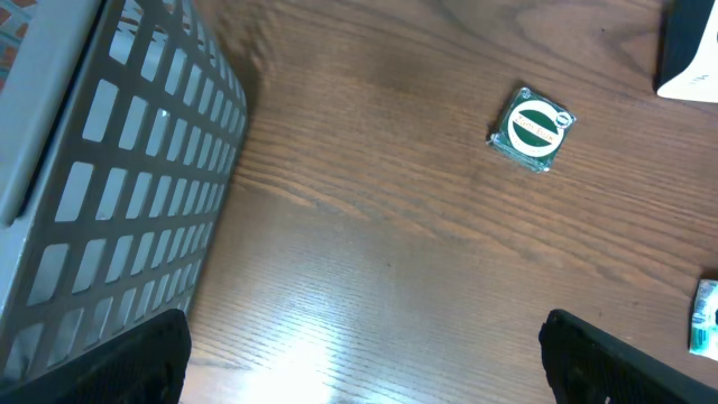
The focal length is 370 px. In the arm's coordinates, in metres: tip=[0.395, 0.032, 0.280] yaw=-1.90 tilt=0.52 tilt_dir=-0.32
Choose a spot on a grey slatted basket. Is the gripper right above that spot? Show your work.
Grey slatted basket: at (123, 113)
Going straight down, the gripper lands at: (361, 253)
Gap right in the image ~ -0.113 m
Gap up in the image ~ 0.079 m
Image right, in the arm's axes = (cos(yaw), sin(yaw)) = (cos(-1.90), sin(-1.90)) = (-0.323, -0.946)
Image up, in the arm's axes = (-sin(yaw), cos(yaw)) = (0.946, -0.323)
Move = gap right * image right + gap up * image up = -0.113 * (-0.323, -0.946) + 0.079 * (0.946, -0.323) = (0.111, 0.081) m
Target = tip + move = (0.395, 0.032) + (0.111, 0.081) = (0.506, 0.113) m
Length of the move = sqrt(0.111**2 + 0.081**2) = 0.137 m
Lined up (within 0.02 m)? 0.137 >= 0.02, so no
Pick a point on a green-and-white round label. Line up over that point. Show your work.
Green-and-white round label: at (536, 125)
Going straight down, the gripper lands at: (361, 253)
Gap right in the image ~ 0.172 m
Gap up in the image ~ 0.130 m
Image right, in the arm's axes = (cos(yaw), sin(yaw)) = (cos(-1.90), sin(-1.90)) = (-0.323, -0.946)
Image up, in the arm's axes = (-sin(yaw), cos(yaw)) = (0.946, -0.323)
Move = gap right * image right + gap up * image up = 0.172 * (-0.323, -0.946) + 0.130 * (0.946, -0.323) = (0.067, -0.205) m
Target = tip + move = (0.395, 0.032) + (0.067, -0.205) = (0.462, -0.173) m
Length of the move = sqrt(0.067**2 + (-0.205)**2) = 0.216 m
Lined up to begin with (within 0.02 m)? 0.216 >= 0.02, so no
